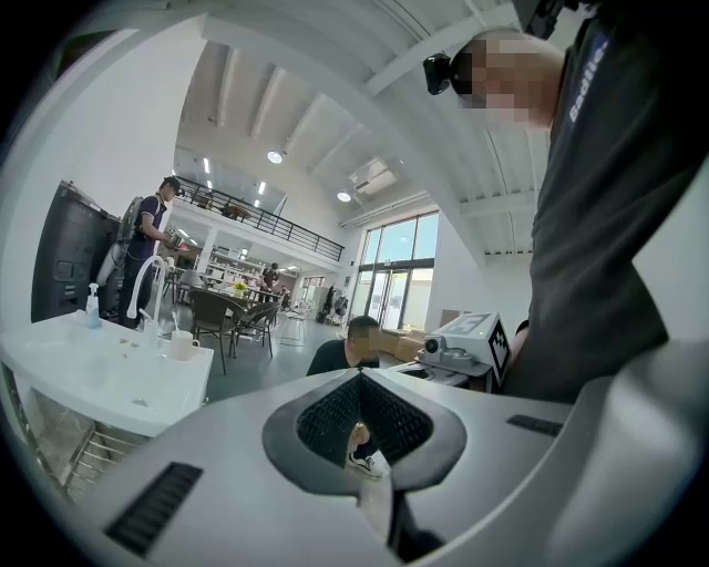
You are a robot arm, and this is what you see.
which is nearer, the crouching person near (x=351, y=347) or pixel (x=264, y=259)
Answer: The crouching person near (x=351, y=347) is in front.
Tell me the distance between pixel (x=249, y=352) and the crouching person near (x=351, y=347). Give it in m.
Answer: Estimated: 1.67m.
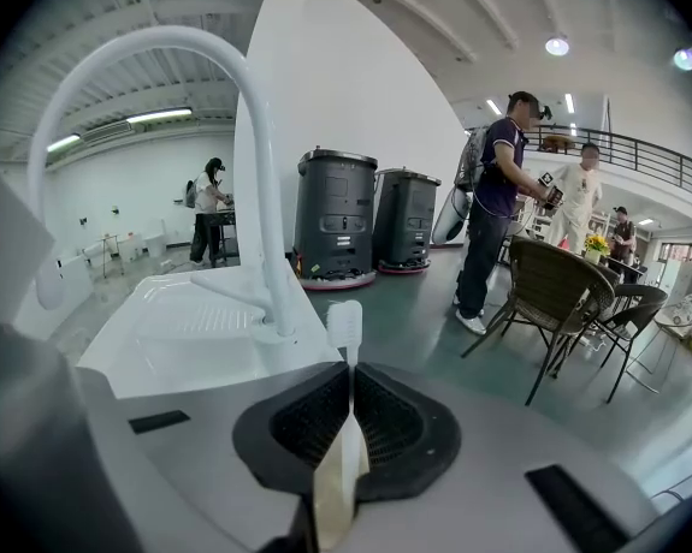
which is nearer, pixel (x=382, y=239) or pixel (x=419, y=291)
Answer: Pixel (x=419, y=291) is in front.
Tell me the distance between pixel (x=293, y=112) and pixel (x=398, y=243). Give it in m.
Answer: Estimated: 1.62m.
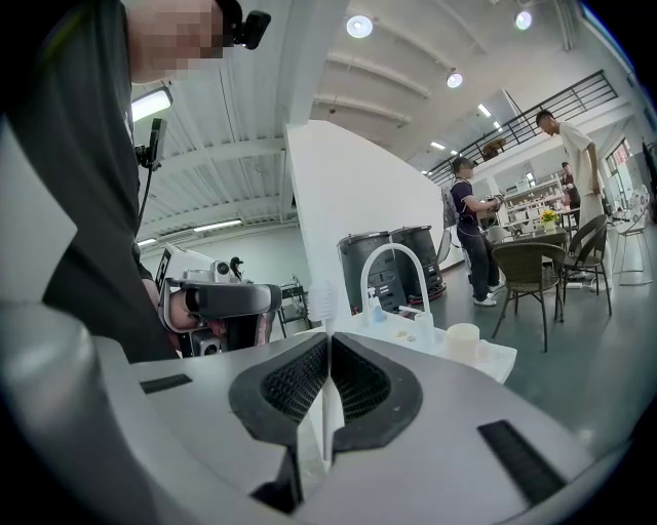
which is nearer, pixel (x=292, y=166) or pixel (x=254, y=231)
Answer: Pixel (x=292, y=166) is in front.
Tell me the distance between pixel (x=292, y=166) and pixel (x=364, y=166). Give it in m.
Answer: Estimated: 1.85m.
